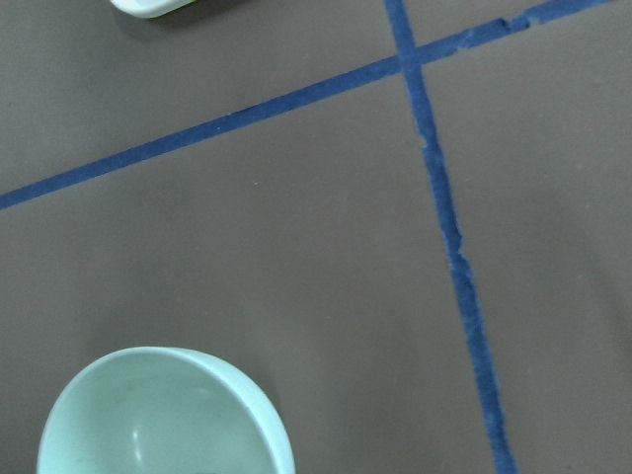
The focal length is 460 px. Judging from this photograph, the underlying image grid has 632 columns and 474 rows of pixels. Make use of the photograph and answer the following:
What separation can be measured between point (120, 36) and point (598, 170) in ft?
0.948

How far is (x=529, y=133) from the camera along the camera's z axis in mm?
223

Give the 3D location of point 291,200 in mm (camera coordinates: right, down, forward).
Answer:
(-14, -20, 257)

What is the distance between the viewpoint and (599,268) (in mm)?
212

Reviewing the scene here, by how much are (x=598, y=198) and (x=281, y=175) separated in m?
0.160

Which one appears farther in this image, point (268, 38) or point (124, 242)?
point (124, 242)

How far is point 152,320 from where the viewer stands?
0.281 metres

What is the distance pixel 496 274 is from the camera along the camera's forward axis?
0.225 m

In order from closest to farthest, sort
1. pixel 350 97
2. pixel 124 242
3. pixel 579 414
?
pixel 579 414 → pixel 350 97 → pixel 124 242

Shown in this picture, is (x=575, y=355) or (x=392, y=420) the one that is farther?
(x=392, y=420)

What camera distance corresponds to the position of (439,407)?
0.755 feet

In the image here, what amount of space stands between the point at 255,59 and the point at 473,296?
180 millimetres

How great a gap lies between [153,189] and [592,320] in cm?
25.0

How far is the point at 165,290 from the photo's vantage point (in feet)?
0.914

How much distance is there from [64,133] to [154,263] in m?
0.112

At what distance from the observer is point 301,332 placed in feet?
0.829

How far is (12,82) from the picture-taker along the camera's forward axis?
0.321 metres

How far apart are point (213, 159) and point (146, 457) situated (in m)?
0.177

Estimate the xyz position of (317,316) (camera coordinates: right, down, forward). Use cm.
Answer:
(0.0, 4.4, 25.0)

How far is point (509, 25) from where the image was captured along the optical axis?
8.95 inches

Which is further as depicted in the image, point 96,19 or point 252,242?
point 96,19

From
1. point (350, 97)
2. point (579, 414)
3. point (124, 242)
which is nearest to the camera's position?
point (579, 414)

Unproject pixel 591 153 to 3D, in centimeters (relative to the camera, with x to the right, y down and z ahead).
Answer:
(12.9, -3.9, 21.5)
